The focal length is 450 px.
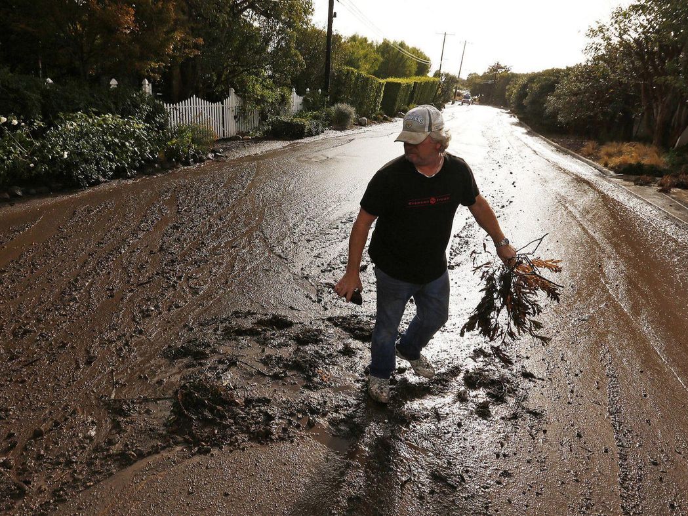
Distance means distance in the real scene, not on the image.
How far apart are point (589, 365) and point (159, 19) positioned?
34.5 feet

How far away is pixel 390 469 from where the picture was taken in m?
2.58

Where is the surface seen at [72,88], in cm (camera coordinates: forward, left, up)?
(893, 564, 352)

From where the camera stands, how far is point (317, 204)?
782cm

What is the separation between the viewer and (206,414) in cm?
280

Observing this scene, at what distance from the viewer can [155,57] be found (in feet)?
33.7

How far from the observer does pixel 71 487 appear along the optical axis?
2.23 meters

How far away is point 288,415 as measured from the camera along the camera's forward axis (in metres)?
2.90

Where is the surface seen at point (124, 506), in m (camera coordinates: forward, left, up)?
(2.18, 1.10, -1.25)

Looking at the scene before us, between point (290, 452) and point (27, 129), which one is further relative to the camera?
point (27, 129)

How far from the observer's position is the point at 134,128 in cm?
924

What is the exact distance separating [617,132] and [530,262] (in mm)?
22884

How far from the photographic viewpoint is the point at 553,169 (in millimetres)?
13410

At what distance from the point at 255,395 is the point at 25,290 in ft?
9.08

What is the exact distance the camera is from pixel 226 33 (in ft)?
49.5

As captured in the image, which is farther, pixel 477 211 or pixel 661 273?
pixel 661 273

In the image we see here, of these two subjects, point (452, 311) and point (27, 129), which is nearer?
point (452, 311)

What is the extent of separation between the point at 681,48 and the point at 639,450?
16.8 m

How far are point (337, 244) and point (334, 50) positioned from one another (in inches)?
904

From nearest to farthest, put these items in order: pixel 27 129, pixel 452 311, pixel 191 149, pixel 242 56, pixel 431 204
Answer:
pixel 431 204
pixel 452 311
pixel 27 129
pixel 191 149
pixel 242 56

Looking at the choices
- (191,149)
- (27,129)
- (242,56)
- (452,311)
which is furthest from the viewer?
(242,56)

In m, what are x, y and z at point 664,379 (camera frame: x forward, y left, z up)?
(3.69, -2.48, -0.94)

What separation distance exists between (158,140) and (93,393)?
8.32m
